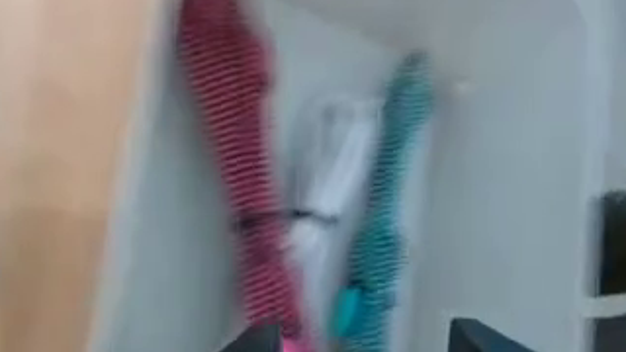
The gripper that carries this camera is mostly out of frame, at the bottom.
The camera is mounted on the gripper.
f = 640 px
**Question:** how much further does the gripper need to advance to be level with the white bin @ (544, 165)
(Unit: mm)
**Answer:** The white bin @ (544, 165) is 110 mm ahead.

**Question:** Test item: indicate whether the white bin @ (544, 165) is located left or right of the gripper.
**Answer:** The white bin @ (544, 165)? right.

